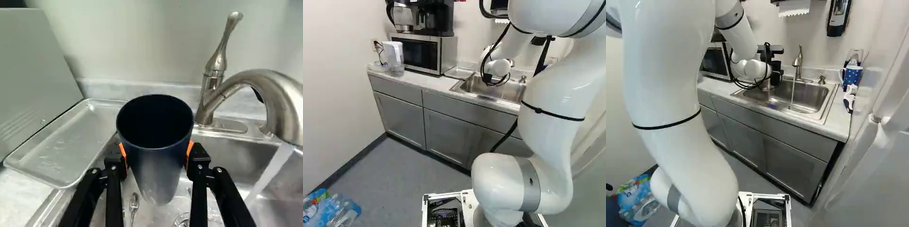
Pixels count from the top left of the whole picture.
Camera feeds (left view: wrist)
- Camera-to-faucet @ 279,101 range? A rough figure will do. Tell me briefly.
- Looks like 0.12m.
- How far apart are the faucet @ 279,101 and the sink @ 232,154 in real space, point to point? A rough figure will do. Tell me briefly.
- Somewhere around 0.29m.
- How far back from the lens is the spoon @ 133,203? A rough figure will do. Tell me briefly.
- It's roughly 0.37m from the lens.
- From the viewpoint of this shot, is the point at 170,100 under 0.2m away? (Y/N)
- Y
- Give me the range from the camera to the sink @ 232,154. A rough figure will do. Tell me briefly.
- It's 0.35m away.
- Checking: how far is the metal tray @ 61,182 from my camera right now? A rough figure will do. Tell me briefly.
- Close to 0.22m.
